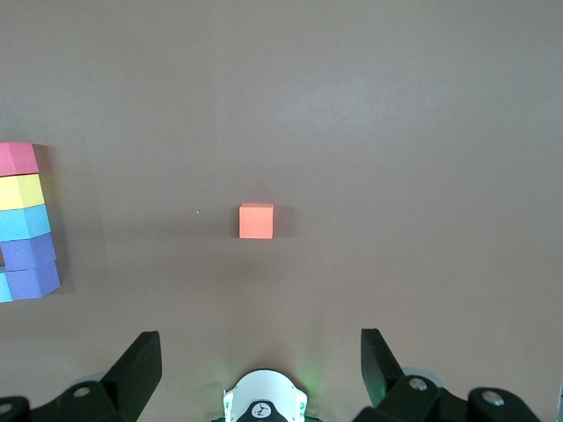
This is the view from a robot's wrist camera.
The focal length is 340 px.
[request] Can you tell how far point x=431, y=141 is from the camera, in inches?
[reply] About 26.5 in.
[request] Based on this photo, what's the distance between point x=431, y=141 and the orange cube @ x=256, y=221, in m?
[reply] About 0.380 m.
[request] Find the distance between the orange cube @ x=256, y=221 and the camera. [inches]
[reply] That's 25.3 in.
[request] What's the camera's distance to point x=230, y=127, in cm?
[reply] That's 67.0 cm.
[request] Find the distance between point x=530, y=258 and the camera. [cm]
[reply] I'd say 71.4 cm.
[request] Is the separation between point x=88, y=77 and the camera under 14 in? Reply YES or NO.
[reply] NO.
